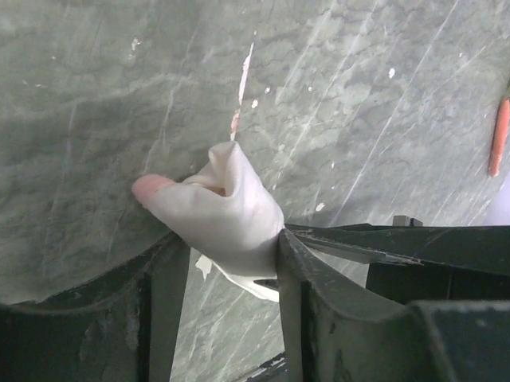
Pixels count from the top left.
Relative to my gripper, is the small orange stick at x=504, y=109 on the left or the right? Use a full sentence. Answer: In this image, the small orange stick at x=504, y=109 sits on the gripper's right.
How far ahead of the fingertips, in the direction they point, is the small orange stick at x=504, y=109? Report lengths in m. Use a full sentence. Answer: Along where the gripper points, the separation between its tips and the small orange stick at x=504, y=109 is 0.232 metres.
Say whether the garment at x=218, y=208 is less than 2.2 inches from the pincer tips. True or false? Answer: True.
